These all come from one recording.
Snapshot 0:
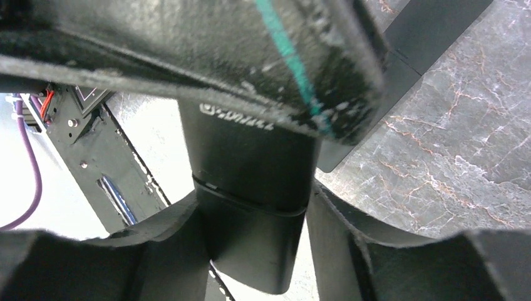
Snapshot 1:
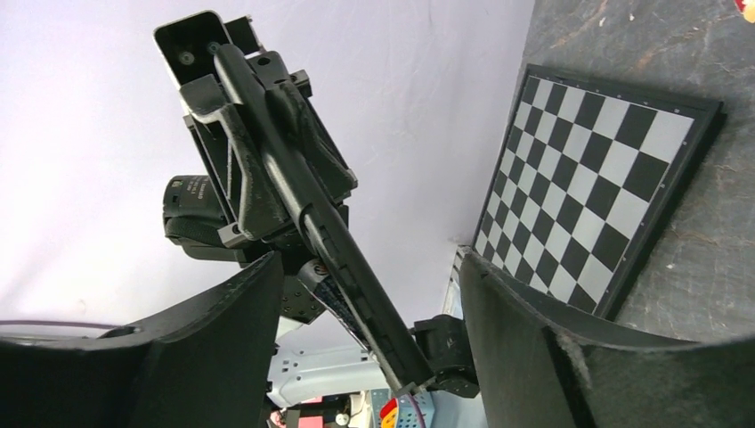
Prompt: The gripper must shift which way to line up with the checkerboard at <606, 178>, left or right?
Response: right

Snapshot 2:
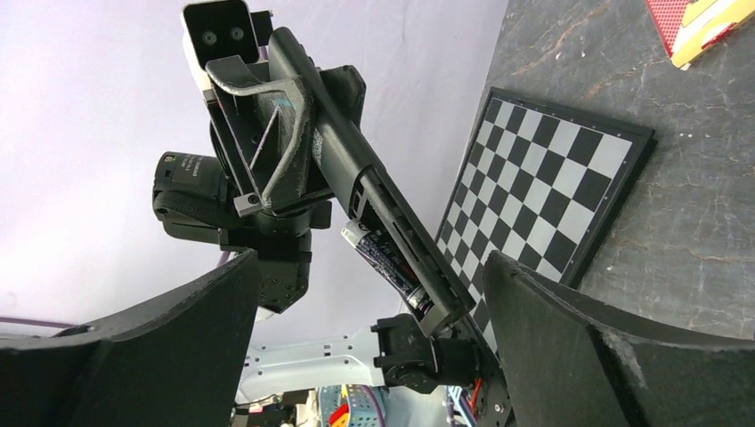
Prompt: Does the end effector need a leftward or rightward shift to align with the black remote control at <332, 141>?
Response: left

